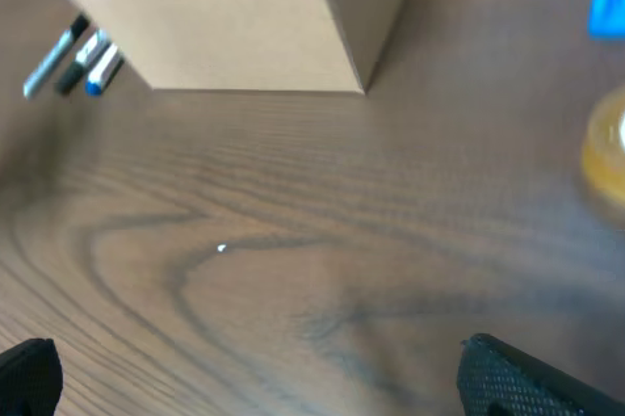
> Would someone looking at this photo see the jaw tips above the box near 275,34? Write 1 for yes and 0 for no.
0.
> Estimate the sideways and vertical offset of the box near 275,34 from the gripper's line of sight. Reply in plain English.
10 mm right and 62 mm up to line up with the box near 275,34.
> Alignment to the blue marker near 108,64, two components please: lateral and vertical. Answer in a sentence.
I'd say 141 mm left and 31 mm up.
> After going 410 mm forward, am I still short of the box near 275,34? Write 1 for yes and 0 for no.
0
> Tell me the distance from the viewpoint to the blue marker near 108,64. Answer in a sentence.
It's roughly 403 mm from the lens.
